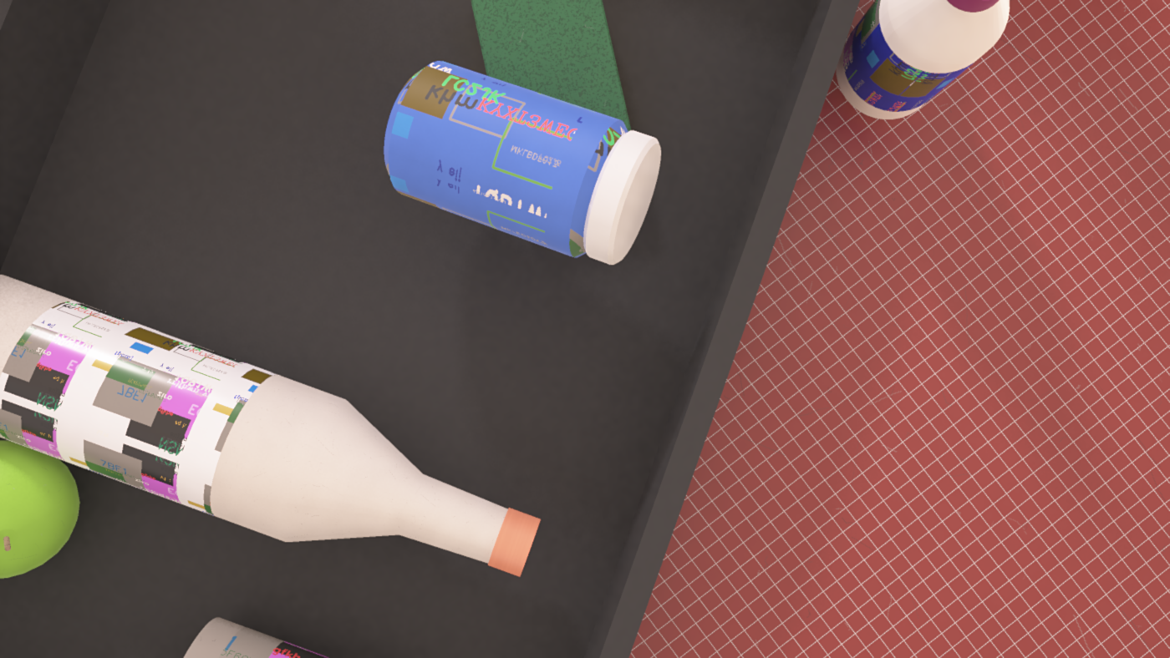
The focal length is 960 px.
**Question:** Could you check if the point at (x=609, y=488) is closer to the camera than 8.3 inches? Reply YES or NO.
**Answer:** NO.

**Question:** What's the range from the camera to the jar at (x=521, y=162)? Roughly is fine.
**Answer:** 17 inches.

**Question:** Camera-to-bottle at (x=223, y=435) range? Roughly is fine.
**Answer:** 18 inches.

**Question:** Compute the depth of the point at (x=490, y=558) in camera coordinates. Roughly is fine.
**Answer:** 18 inches.

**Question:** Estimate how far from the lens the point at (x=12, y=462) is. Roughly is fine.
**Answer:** 18 inches.

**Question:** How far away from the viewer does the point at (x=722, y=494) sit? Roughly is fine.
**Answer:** 21 inches.

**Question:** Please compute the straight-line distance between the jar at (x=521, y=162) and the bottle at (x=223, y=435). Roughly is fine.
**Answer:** 7 inches.

